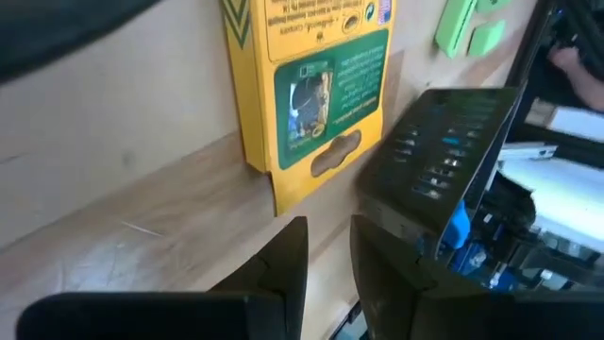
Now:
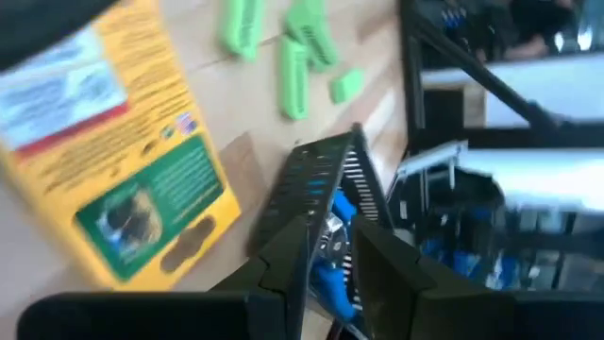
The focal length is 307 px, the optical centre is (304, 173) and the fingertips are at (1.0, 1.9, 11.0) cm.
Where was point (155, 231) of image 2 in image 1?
[321, 125]
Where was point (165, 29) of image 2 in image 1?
out of view
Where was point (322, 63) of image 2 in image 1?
[489, 1]
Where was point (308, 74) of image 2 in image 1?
[474, 6]
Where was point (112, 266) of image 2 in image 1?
[282, 145]
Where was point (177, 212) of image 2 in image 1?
[341, 112]
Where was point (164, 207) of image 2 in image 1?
[335, 101]
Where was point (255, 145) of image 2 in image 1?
[402, 70]
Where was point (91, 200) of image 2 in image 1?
[294, 57]
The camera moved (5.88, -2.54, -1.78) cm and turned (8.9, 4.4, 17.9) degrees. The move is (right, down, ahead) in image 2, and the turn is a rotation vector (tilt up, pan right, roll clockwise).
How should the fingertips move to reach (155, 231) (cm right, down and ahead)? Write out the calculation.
In image 1: (321, 125)
Lens distortion: small
Corrected for the turn = (321, 125) rotated by (-8.9, -4.4, -17.9) degrees = (290, 173)
Shift in x = 290 − 155 = 135 px
Pixels from centre = 290 − 304 = -14 px
Depth = (focal length × move right − pixels from centre × move ahead) / shift = (307 × 5.88 − (-14) × (-1.78)) / 135 = (1805.16 − 24.92) / 135 = 1780.24 / 135 = 13.2 cm
Right of the camera = (x − centre x) × depth / focal length = (155 − 304) × 13.2 / 307 = -6.4 cm
Down from the camera = (y − centre y) × depth / focal length = (231 − 173) × 13.2 / 307 = 2.5 cm
Offset = (right, down, depth) − fingertips = (-6.4, 2.5, 13.2) − (1.0, 1.9, 11.0) = (-7.4, 0.6, 2.2) cm
Would closing now pinch that exact spot? no
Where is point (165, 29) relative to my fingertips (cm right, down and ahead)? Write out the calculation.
In image 1: out of view, so can't triangulate
Depth by eye ≈ 14.1 cm
Right of the camera = (x − centre x) × depth / focal length = (165 − 304) × 14.1 / 307 = -6.4 cm
Down from the camera = (y − centre y) × depth / focal length = (29 − 173) × 14.1 / 307 = -6.6 cm
Offset = (right, down, depth) − fingertips = (-6.4, -6.6, 14.1) − (1.0, 1.9, 11.0) = (-7.4, -8.5, 3.1) cm
Would closing now pinch that exact spot? no
